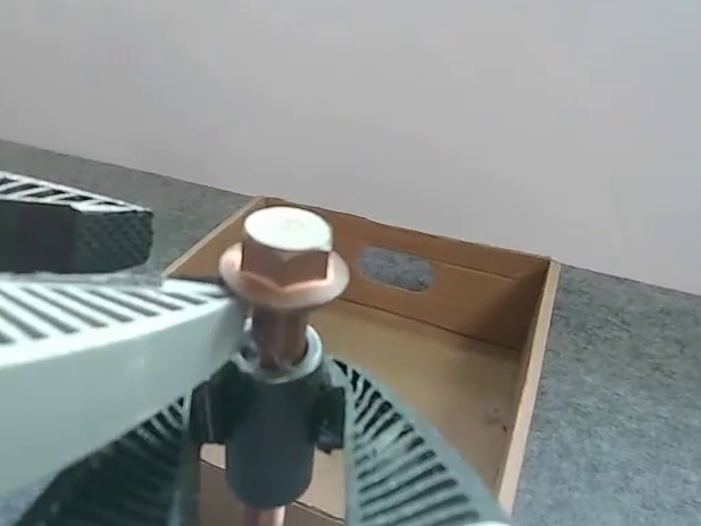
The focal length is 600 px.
the sleeve at x=272, y=447 distance to camera (m) ... 0.113
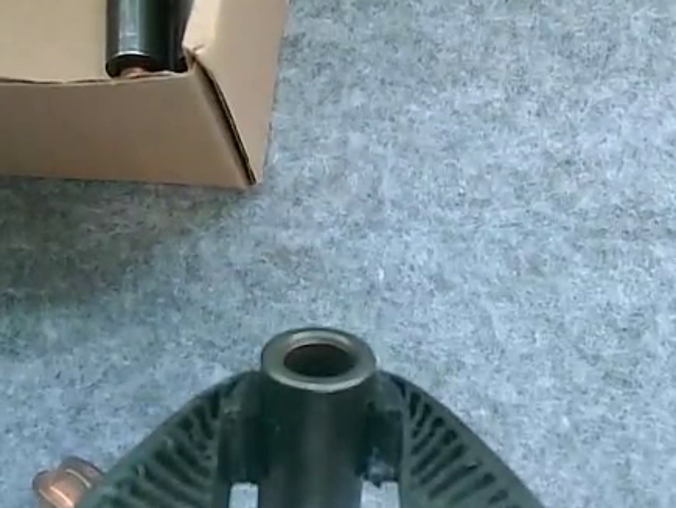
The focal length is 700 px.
pixel x=499, y=61 distance to camera (m) ... 0.214
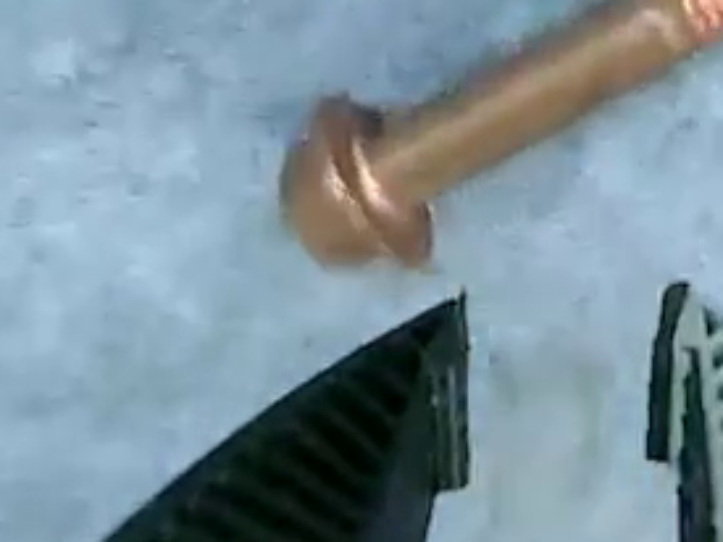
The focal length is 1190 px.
the copper bolt at x=598, y=53 distance to camera (m) ... 0.116
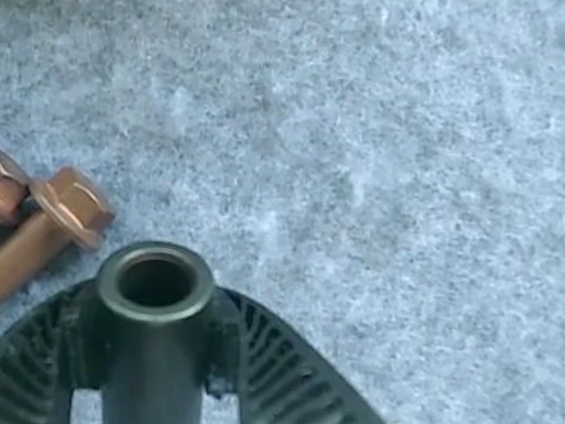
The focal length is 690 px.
the dark sleeve at x=149, y=348 distance to camera (m) ... 0.106
